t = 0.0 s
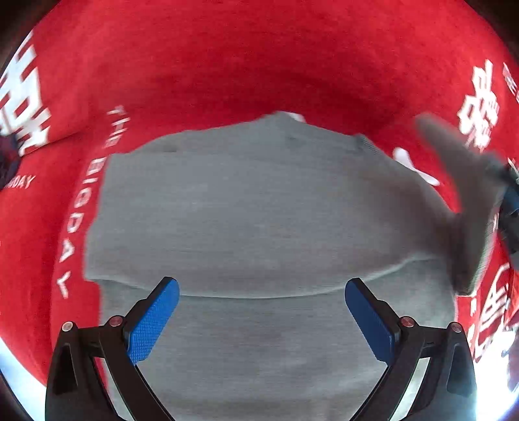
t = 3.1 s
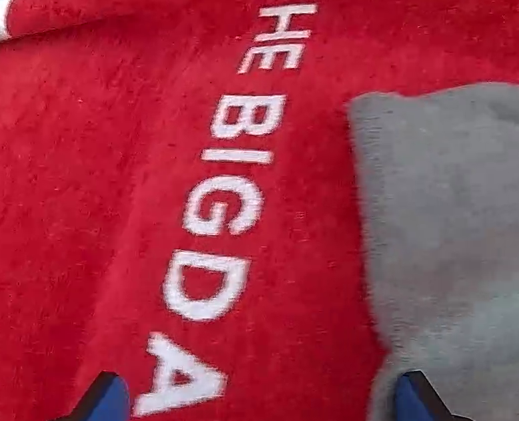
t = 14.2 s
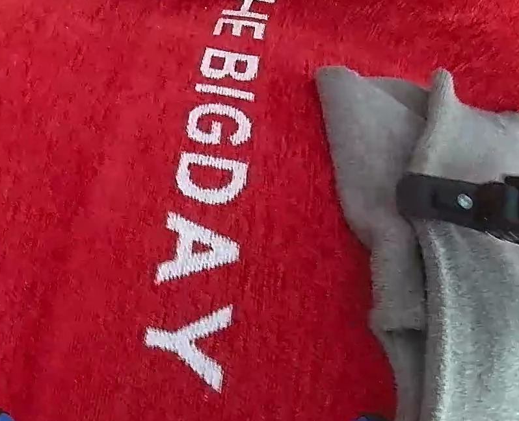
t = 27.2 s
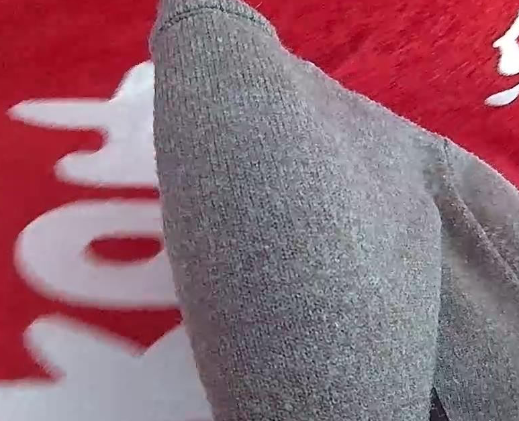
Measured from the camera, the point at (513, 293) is 14.2 cm away.
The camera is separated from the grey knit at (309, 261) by 8.8 cm.
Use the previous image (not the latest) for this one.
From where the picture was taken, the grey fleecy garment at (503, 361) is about 17.0 cm away.
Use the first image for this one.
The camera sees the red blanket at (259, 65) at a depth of 17.2 cm.
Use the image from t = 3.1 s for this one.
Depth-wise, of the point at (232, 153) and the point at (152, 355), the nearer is the point at (152, 355).
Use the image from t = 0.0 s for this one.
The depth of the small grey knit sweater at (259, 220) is 20.4 cm.
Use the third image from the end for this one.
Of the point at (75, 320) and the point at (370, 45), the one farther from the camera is the point at (370, 45).
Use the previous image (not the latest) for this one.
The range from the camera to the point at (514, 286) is 19.2 cm.
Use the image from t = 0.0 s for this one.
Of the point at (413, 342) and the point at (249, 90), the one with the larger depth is the point at (249, 90).
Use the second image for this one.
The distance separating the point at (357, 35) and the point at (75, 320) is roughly 20.8 cm.
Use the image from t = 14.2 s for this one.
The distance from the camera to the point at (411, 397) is 15.0 cm.
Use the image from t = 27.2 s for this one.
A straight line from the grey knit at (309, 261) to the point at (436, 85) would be 32.8 cm long.
